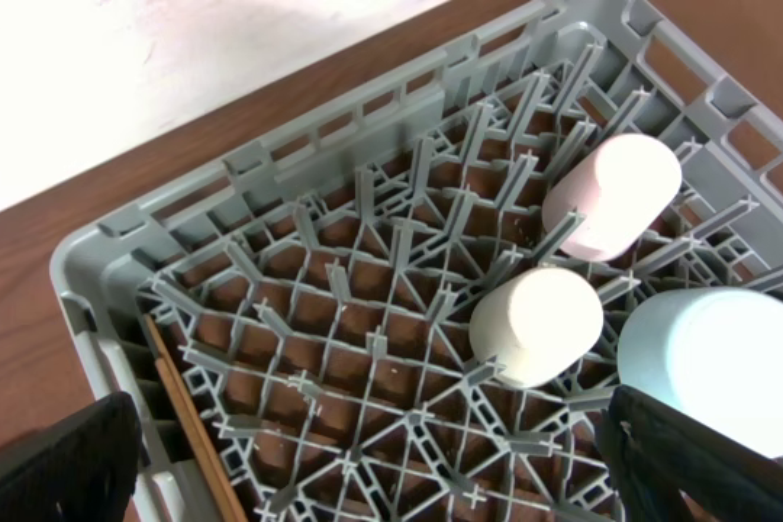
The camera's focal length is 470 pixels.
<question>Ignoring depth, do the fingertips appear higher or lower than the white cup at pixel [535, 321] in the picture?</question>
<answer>lower</answer>
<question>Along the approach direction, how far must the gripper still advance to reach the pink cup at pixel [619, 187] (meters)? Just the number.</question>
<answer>0.231</answer>
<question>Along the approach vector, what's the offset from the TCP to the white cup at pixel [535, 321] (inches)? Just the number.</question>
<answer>6.6</answer>
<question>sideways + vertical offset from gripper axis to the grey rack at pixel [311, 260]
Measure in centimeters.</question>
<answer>left: 4.6, down: 9.6</answer>
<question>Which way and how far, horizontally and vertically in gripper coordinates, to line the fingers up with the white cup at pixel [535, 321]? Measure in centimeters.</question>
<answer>right: 10.2, down: 7.8</answer>
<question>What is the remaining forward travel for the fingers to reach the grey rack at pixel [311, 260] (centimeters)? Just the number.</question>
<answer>29.1</answer>
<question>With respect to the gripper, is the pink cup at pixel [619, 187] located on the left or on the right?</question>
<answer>right</answer>
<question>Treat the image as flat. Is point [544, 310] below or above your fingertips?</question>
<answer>above</answer>
